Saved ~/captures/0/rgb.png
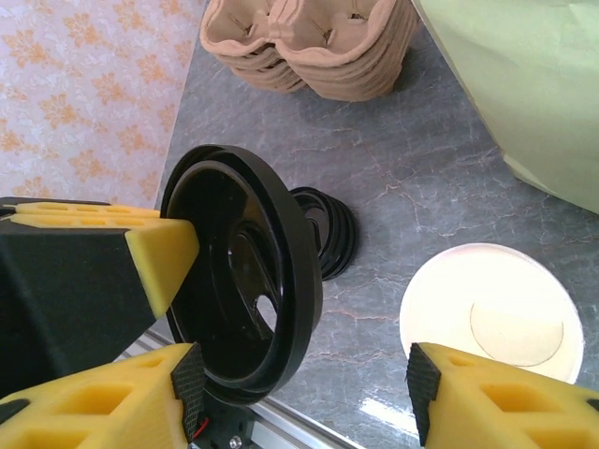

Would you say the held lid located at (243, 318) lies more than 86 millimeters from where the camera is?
Yes.

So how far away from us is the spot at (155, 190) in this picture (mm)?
730 millimeters.

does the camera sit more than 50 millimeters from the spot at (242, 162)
Yes.

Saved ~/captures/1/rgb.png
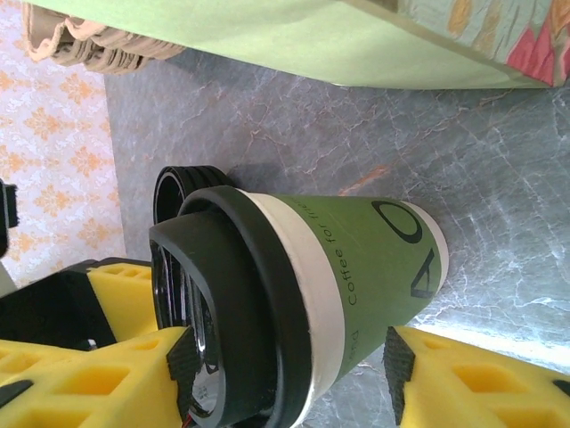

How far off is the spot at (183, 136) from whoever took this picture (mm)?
400 millimeters.

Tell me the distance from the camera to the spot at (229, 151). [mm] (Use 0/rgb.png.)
116 millimeters.

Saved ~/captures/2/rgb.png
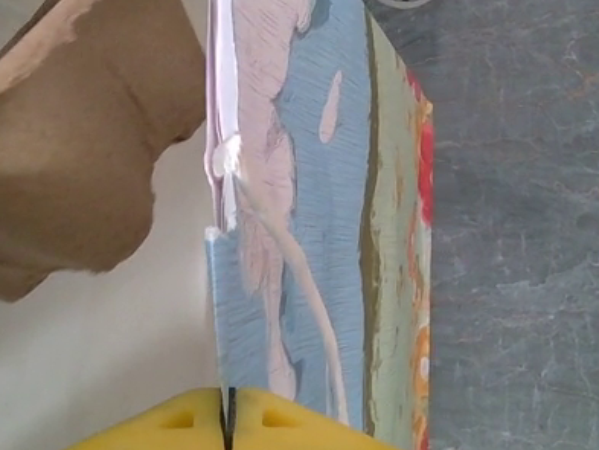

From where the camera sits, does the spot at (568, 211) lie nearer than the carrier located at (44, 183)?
No.

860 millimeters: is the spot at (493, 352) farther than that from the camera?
No.

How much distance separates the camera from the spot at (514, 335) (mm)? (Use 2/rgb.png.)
398 millimeters.

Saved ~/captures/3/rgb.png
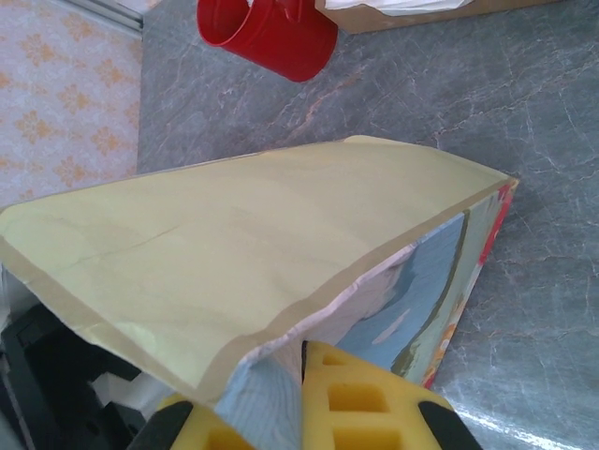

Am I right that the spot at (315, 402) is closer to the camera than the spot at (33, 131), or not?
Yes.

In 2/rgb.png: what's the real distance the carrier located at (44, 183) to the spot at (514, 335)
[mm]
356 millimeters.

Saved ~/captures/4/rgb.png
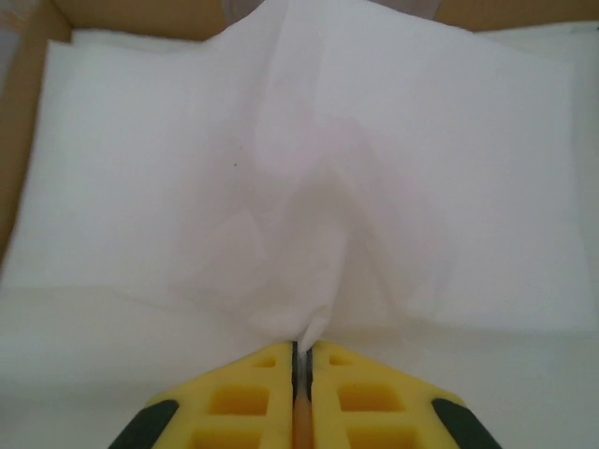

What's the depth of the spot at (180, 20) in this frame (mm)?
140 millimeters.

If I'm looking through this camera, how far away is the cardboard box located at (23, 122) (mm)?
124 millimeters.

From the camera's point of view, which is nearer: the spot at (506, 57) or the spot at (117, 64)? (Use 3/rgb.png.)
The spot at (506, 57).

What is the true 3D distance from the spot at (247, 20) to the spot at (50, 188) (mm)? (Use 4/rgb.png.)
92 millimeters.

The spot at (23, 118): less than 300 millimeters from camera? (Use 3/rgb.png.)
No.

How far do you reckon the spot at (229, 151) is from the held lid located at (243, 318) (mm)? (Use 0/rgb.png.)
74 millimeters.

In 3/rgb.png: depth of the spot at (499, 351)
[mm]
283 millimeters.

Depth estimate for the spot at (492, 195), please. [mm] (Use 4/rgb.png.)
117 millimeters.

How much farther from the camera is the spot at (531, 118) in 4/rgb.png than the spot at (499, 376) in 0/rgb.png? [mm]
54 millimeters.

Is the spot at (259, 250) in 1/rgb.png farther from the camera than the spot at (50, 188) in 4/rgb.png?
No.

